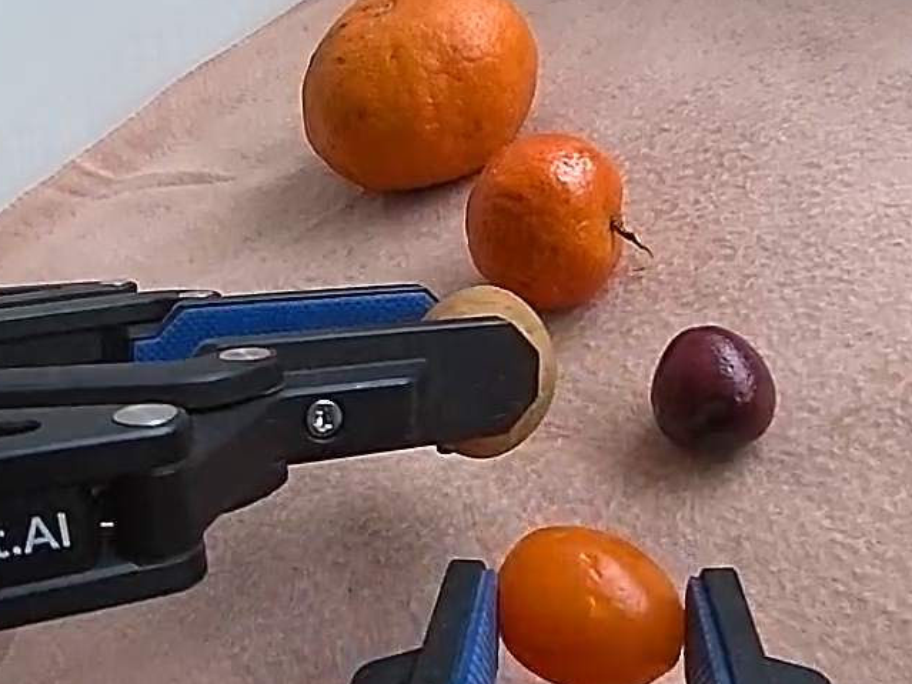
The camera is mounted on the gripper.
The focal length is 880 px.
For horizontal centring in the image, the dark cherry has to move to the left.
Looking at the image, the dark cherry is positioned relative to the small orange kumquat in this vertical direction: up.
